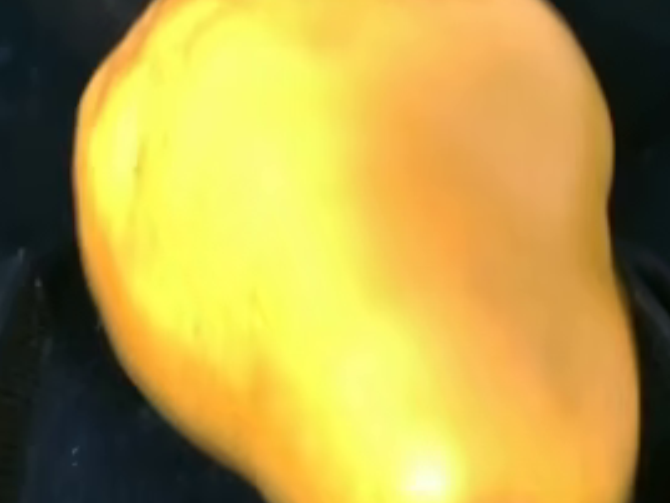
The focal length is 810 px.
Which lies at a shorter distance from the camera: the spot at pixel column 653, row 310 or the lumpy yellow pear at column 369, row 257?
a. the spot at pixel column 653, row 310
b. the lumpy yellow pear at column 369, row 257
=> b.
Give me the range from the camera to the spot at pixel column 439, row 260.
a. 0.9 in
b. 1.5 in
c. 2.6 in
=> c.
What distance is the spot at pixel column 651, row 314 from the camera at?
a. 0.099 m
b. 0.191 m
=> a.
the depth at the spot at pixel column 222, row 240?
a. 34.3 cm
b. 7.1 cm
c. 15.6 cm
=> b.
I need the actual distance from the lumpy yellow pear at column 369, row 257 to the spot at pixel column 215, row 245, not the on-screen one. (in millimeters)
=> 15 mm
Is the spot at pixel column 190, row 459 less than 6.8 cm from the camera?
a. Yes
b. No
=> b.
